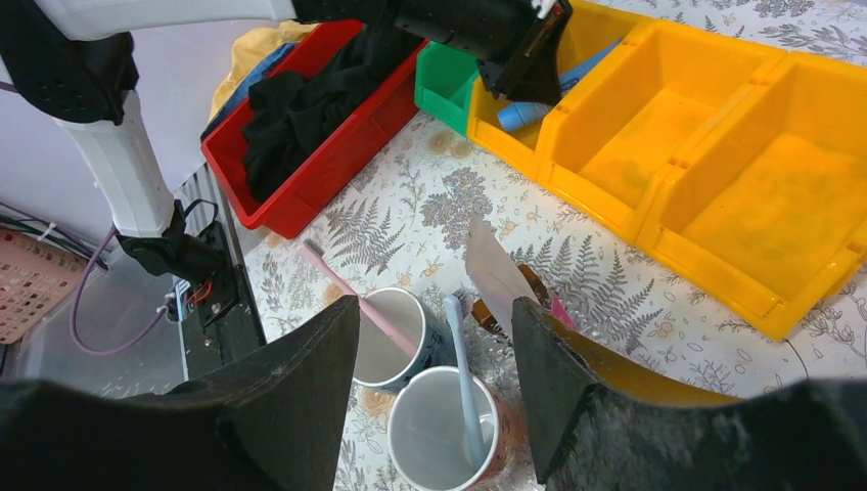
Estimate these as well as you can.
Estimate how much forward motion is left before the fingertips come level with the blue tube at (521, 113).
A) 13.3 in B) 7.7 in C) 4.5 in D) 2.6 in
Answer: A) 13.3 in
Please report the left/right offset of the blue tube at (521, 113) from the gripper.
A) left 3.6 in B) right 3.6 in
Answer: B) right 3.6 in
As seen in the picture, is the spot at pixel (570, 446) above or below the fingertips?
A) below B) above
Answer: A) below
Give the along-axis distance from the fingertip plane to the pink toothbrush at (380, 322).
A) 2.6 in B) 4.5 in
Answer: B) 4.5 in
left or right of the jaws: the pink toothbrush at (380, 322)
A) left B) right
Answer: A) left
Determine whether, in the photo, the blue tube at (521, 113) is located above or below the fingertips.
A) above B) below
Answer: A) above
